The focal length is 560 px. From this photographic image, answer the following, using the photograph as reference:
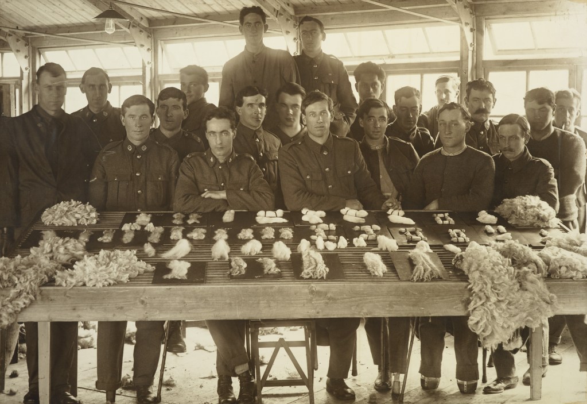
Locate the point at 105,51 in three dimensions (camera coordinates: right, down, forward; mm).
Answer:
(-1743, -1393, 5145)

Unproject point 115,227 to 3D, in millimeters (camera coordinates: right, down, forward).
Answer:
(-1170, 166, 3652)

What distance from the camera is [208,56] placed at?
20.0ft

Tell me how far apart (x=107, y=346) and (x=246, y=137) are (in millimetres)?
1775

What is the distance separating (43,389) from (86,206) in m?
1.20

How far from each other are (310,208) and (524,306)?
4.86ft

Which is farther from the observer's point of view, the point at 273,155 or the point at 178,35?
the point at 178,35

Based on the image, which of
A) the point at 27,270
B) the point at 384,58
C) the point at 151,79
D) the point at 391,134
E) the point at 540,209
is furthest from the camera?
the point at 384,58

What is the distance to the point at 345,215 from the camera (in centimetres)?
377

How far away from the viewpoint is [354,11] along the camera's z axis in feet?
19.5

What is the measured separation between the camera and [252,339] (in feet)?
10.8

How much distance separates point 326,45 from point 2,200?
399cm

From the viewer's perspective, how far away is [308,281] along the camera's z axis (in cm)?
312

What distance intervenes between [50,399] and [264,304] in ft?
4.28

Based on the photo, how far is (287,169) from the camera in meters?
3.92

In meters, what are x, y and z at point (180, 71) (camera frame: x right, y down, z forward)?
(-0.99, -1.14, 4.87)

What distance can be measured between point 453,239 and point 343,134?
1.39 m

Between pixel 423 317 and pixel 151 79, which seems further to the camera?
pixel 151 79

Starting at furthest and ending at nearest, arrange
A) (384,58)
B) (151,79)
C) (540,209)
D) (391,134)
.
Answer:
1. (384,58)
2. (151,79)
3. (391,134)
4. (540,209)

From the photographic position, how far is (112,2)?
16.0 ft

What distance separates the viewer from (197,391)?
12.5 feet

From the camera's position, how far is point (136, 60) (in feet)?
17.8

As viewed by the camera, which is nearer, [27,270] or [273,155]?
[27,270]
